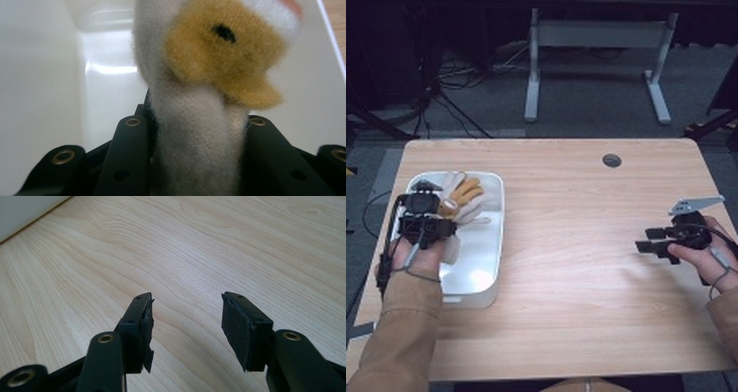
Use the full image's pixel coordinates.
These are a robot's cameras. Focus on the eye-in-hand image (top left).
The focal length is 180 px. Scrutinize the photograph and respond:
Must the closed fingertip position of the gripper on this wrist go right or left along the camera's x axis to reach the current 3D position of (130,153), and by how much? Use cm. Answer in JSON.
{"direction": "left", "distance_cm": 2.4}

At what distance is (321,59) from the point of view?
233mm

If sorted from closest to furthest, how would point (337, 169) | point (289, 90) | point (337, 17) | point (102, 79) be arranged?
point (337, 169) < point (102, 79) < point (289, 90) < point (337, 17)

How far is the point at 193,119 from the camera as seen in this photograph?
62 mm

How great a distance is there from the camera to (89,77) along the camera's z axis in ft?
0.63

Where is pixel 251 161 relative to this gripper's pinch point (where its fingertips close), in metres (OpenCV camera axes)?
(0.019, 0.021, -0.047)

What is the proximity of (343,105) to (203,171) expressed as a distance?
0.853ft

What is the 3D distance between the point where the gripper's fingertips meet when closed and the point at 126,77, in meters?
0.11

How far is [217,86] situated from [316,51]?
250 millimetres

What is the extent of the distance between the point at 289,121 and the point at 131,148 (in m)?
0.21

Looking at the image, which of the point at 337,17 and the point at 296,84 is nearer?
the point at 296,84

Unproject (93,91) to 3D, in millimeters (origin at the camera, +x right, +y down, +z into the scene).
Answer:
(-85, -7, 189)

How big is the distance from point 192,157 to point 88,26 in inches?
7.88

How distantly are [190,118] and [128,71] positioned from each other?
5.90 inches

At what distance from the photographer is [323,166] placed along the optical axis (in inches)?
2.41

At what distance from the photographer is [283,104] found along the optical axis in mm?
212

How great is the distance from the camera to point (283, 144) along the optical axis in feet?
0.21

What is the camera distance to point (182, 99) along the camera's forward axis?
6.3cm

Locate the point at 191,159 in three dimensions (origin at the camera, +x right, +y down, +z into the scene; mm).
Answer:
(7, 22, 64)

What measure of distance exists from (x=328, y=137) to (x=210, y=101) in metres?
0.23

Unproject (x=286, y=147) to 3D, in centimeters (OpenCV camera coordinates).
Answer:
(4.0, 1.8, 6.3)

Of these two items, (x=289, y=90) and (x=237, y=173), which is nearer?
(x=237, y=173)

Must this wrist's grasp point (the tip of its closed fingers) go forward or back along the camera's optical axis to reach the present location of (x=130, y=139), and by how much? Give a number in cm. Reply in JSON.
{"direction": "back", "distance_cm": 4.5}

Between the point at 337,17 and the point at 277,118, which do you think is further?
the point at 337,17

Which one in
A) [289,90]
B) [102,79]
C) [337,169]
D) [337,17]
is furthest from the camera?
[337,17]

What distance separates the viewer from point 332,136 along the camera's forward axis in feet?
0.69

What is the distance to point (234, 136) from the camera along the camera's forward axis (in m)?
0.07
